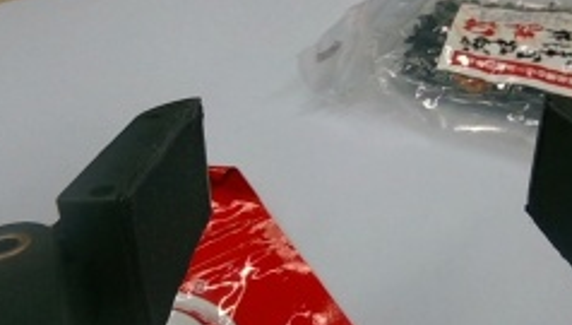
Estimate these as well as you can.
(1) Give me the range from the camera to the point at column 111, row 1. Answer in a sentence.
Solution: I'd say 400 mm.
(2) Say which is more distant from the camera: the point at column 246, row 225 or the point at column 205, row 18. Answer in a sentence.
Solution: The point at column 205, row 18 is further away.
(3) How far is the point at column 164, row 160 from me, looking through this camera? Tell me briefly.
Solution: Roughly 87 mm.
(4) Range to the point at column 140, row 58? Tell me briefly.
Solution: 336 mm.
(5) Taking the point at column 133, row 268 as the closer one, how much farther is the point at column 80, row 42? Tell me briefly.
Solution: Approximately 277 mm.
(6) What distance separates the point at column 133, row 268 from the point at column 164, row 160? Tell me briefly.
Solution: 19 mm or so.
